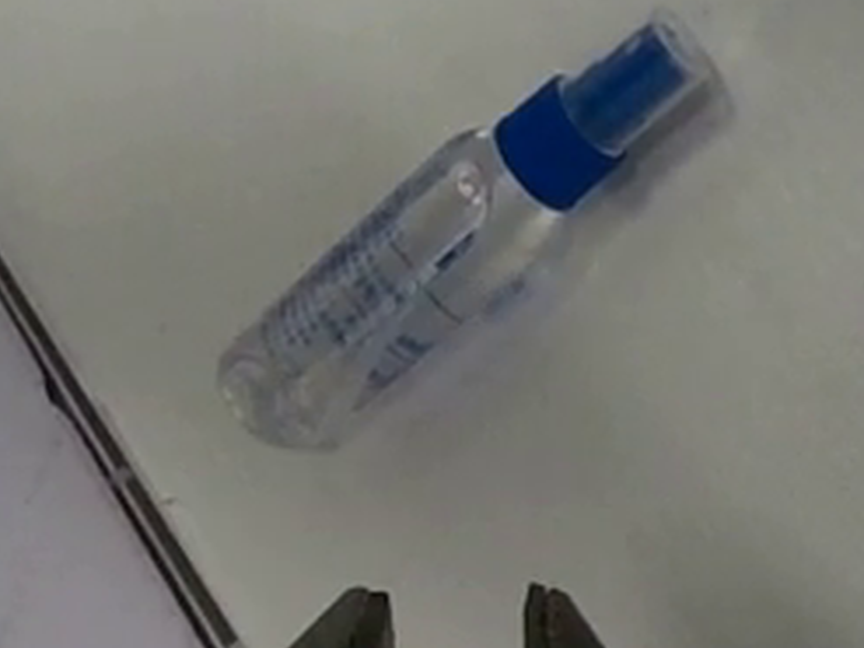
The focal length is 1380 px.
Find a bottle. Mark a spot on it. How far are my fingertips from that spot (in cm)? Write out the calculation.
Where the fingertips would meet: pixel (457, 622), depth: about 14.9 cm
Bottle: pixel (470, 229), depth: about 28.3 cm
Ahead = object depth - fingertip depth = 28.3 - 14.9 = 13.4 cm
Right of the fingertips: about -0.3 cm
Down from the fingertips: about -6.6 cm
Distance = sqrt(ahead^2 + right^2 + down^2) = sqrt(13.4^2 + (-0.3)^2 + (-6.6)^2) = 14.9 cm
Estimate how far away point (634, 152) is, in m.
0.288
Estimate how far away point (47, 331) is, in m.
0.401
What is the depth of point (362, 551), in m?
0.337
